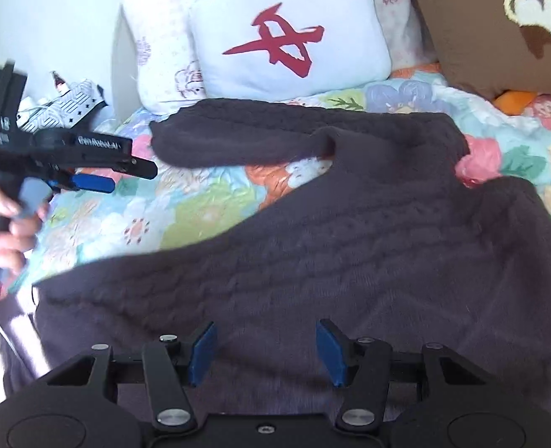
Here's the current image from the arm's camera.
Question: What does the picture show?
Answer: A dark garment lies spread over a floral-patterned cover with cushions behind it, seen past a black gripper with blue fingertips.

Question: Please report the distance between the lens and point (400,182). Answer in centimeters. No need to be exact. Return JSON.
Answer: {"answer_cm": 28}

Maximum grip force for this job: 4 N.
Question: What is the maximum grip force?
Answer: The maximum grip force is 4 N.

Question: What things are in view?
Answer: A dark garment, a floral cover, several cushions, a black gripper with blue tips, and part of another black device with a hand by it.

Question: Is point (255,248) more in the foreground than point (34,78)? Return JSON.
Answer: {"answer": true}

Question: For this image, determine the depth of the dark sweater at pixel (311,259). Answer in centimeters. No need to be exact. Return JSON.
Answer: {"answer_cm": 26}

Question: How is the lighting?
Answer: Bright, with slight blur.

